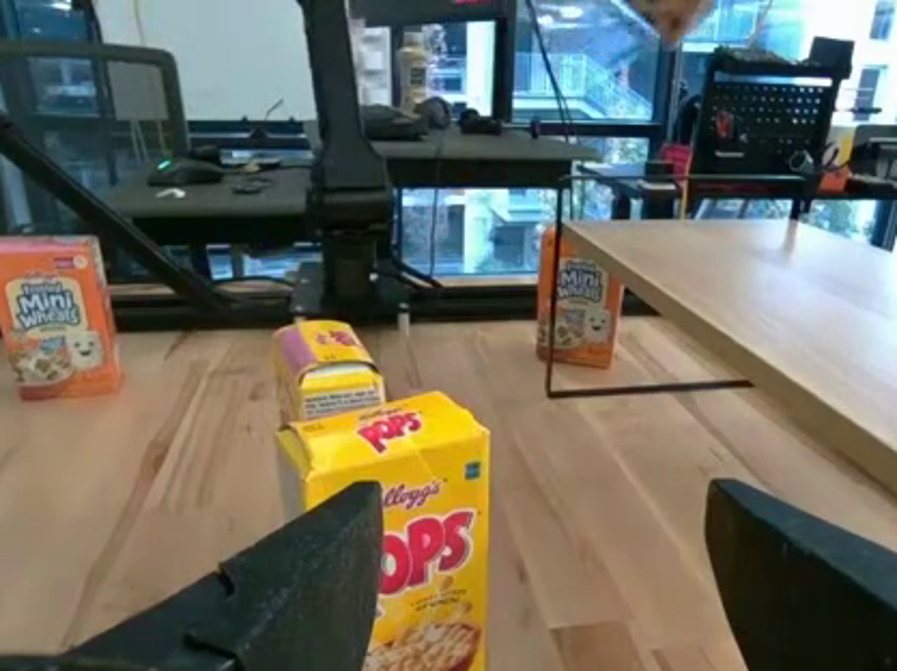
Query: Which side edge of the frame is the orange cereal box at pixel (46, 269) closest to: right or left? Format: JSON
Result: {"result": "left"}
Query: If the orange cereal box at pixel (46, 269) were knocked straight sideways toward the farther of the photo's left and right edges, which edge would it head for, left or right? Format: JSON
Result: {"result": "right"}
